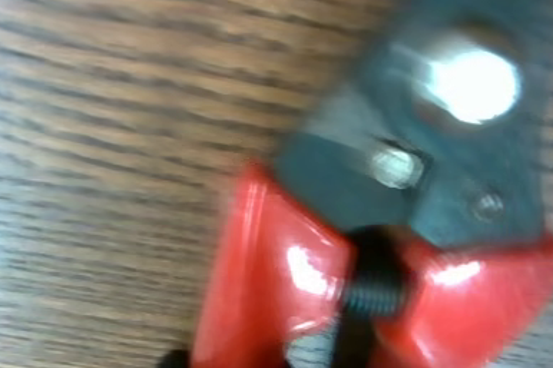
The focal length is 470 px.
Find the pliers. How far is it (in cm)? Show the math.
Pixel: (386, 228)
Edges: (265, 165), (500, 351)
Size in the image = √((500 - 265)² + (351 - 165)²) = 300 px
Actual size ≈ 5.3 cm
Depth = focal length × actual size / size in the image = 470 × 5.3 / 300 = 8.3 cm
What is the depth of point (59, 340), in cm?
9.3
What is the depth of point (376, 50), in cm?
6.8
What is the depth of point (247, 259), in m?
0.074
